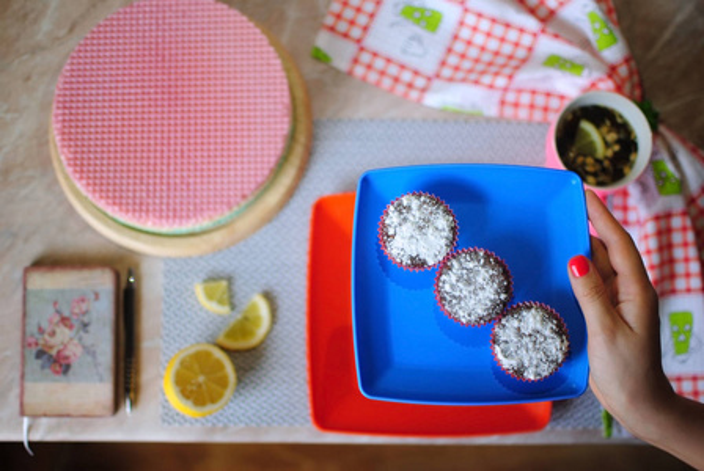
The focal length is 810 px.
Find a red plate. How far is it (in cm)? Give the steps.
Position in the image: (340, 354)
Endpoints: (308, 253), (443, 435)
Span in the image = √((443 − 308)² + (435 − 253)²) = 227 px
True span ≈ 21.1 cm
Depth = focal length × true span ÷ span in the image = 810 × 21.1 ÷ 227 = 75.3 cm
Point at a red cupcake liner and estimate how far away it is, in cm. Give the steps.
Position in the image: (456, 255)
Endpoints: (436, 300), (508, 269)
Span in the image = √((508 − 436)² + (300 − 269)²) = 78 px
True span ≈ 6.8 cm
Depth = focal length × true span ÷ span in the image = 810 × 6.8 ÷ 78 = 70.6 cm
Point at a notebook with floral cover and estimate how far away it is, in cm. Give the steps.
Position in the image: (69, 341)
Endpoints: (66, 415), (71, 267)
Span in the image = √((71 − 66)² + (415 − 267)²) = 148 px
True span ≈ 13.9 cm
Depth = focal length × true span ÷ span in the image = 810 × 13.9 ÷ 148 = 76.1 cm
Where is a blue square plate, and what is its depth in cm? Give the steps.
Position in the image: (409, 300)
Endpoints: (381, 397), (547, 171)
Span in the image = √((547 − 381)² + (397 − 171)²) = 280 px
True span ≈ 24.0 cm
Depth = focal length × true span ÷ span in the image = 810 × 24.0 ÷ 280 = 69.4 cm
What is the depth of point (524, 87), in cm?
81.3
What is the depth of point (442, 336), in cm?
69.2
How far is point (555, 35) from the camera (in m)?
0.805
